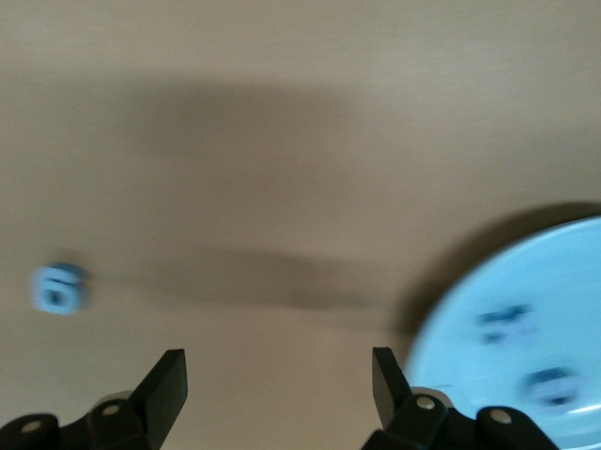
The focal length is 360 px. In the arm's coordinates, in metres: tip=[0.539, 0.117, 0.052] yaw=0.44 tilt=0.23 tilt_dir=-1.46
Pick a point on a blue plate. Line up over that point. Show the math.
Blue plate: at (510, 337)
Spot straight below the gripper: (290, 293)
Gap right in the image ≈ 0.129 m
Gap up in the image ≈ -0.022 m
Image right, in the arm's axes = (cos(yaw), sin(yaw)) = (cos(0.44), sin(0.44)) = (0.905, 0.426)
Image up, in the arm's axes = (-sin(yaw), cos(yaw)) = (-0.426, 0.905)
Move = gap right × image right + gap up × image up = 0.129 × (0.905, 0.426) + (-0.022) × (-0.426, 0.905) = (0.126, 0.035) m
Target = tip + move = (0.539, 0.117) + (0.126, 0.035) = (0.665, 0.152) m
Length of the move = √(0.126² + 0.035²) = 0.131 m
Lined up already (within 0.02 m)? 0.131 ≥ 0.02, so no
